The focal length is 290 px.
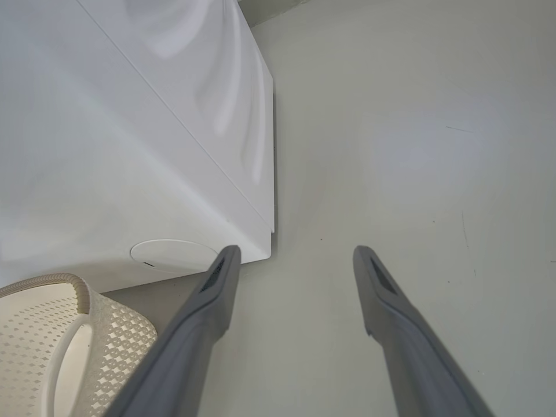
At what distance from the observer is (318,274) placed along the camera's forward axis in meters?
0.36

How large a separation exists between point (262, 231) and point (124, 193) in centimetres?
17.9

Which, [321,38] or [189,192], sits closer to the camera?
[189,192]

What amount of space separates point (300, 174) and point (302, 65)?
32.2 cm

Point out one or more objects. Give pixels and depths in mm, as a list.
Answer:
- washing machine (91, 145): 204 mm

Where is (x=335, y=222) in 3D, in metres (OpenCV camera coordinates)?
(0.080, 0.020, 0.386)

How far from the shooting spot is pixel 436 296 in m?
0.29

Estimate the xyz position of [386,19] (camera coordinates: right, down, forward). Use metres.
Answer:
(0.241, -0.420, 0.608)

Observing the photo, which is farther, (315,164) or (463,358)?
(315,164)

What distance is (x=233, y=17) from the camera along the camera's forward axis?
0.49 metres

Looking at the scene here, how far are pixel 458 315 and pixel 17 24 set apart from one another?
39.5cm

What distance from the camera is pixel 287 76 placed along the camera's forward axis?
2.077ft

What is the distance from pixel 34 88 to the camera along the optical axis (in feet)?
0.54

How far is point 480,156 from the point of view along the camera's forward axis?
348mm

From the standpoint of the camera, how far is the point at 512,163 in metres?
0.33

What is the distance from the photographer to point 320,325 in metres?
0.32

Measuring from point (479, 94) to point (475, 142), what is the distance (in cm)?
9.6

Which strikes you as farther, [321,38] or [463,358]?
[321,38]
